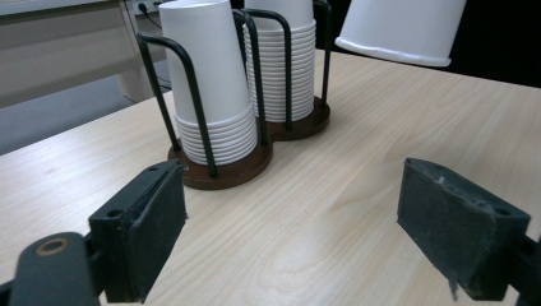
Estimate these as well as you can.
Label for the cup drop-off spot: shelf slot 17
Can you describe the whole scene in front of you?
My two dark gripper fingers are open above a light wood-grain table. Beyond them, stacks of white cups stand upside down in a holder with a dark brown base and black rods. Another white cup is partly visible at the top right, against a dark background.
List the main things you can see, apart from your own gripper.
White cups, a cup holder, a table
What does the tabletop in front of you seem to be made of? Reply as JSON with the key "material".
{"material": "wood or wood-effect laminate"}
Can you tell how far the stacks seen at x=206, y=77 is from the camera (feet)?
0.7 ft
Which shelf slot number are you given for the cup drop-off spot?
The cup drop-off spot is shelf slot 17.
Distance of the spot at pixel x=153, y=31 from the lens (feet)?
5.1 ft
